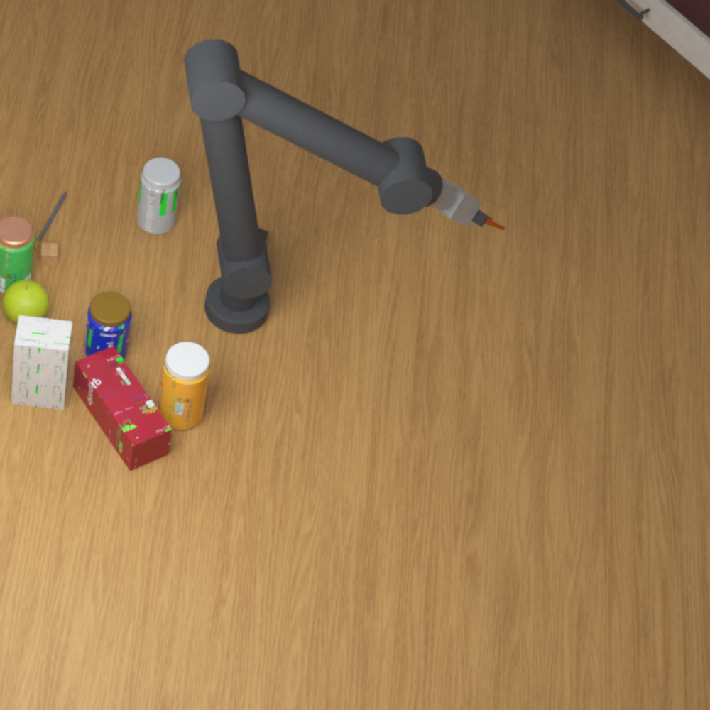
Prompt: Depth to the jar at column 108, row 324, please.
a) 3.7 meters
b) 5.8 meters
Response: a

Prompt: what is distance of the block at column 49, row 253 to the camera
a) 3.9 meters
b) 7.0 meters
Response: a

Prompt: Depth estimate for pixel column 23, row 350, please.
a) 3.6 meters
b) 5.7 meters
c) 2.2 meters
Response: a

